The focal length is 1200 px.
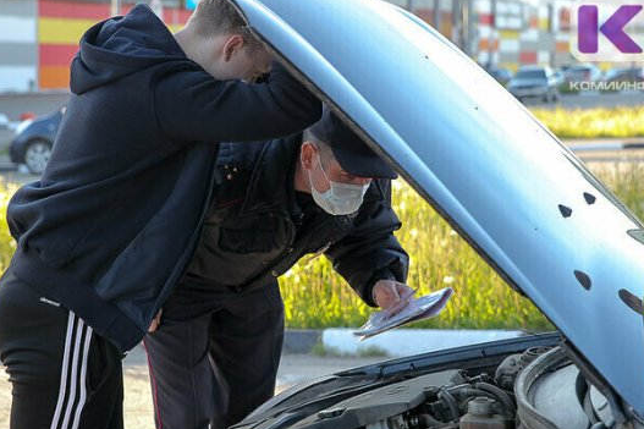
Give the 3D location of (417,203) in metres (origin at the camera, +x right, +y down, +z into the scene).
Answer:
(0.69, -0.08, 8.72)

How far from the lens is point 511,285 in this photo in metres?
2.18

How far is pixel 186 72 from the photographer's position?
274 cm

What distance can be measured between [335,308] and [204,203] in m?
4.63

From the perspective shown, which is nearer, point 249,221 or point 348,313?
point 249,221

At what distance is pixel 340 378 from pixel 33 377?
0.86 metres

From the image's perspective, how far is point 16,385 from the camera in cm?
293

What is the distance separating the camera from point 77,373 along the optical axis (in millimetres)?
2869

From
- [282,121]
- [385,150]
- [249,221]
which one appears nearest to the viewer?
[385,150]

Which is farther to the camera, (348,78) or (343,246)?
(343,246)

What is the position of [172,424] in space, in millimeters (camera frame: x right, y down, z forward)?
(-465, 656, 3759)

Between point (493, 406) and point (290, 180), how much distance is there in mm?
1086

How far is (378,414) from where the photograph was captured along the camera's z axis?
8.94ft

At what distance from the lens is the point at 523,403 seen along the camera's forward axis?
8.06ft

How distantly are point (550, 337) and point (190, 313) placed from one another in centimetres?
109

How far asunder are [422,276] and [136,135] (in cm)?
483

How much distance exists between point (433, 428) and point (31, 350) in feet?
3.26

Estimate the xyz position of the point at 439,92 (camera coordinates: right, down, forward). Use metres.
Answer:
(0.25, -0.26, 2.54)

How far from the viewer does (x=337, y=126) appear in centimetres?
302

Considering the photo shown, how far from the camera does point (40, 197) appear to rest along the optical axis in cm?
287

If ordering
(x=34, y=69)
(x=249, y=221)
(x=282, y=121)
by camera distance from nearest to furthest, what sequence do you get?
(x=282, y=121)
(x=249, y=221)
(x=34, y=69)

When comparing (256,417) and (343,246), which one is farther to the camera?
(343,246)

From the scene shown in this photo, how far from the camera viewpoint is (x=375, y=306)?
148 inches
